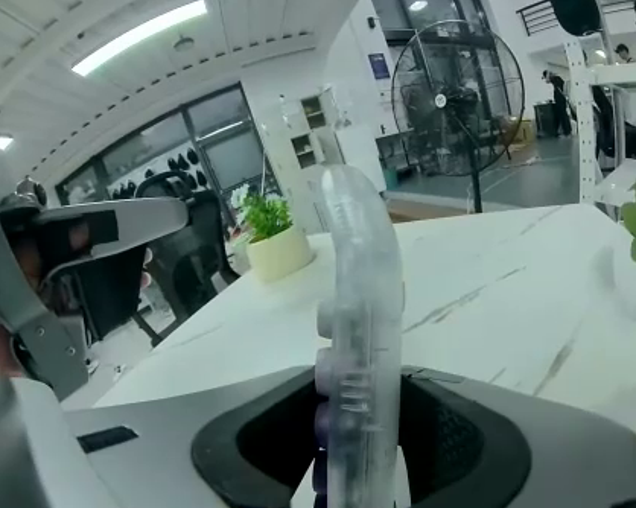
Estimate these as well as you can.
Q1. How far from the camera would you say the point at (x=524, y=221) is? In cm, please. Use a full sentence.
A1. The point at (x=524, y=221) appears at a camera distance of 26.2 cm.

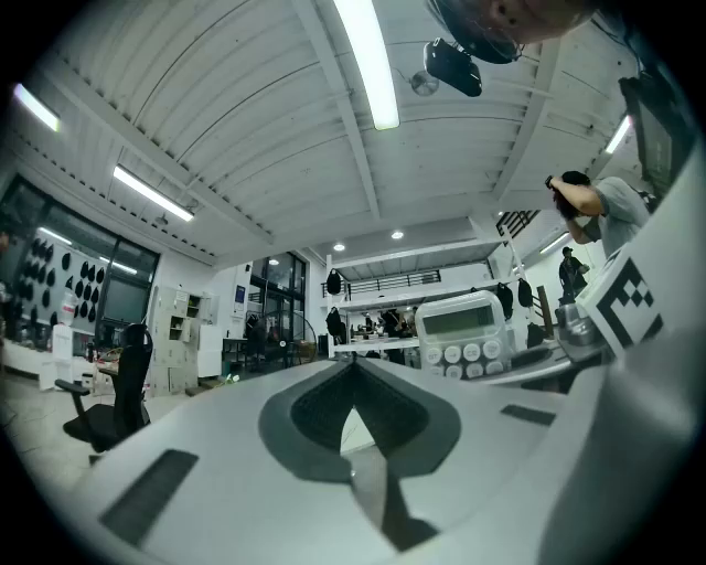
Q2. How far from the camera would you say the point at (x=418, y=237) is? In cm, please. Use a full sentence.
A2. The point at (x=418, y=237) appears at a camera distance of 654.6 cm.

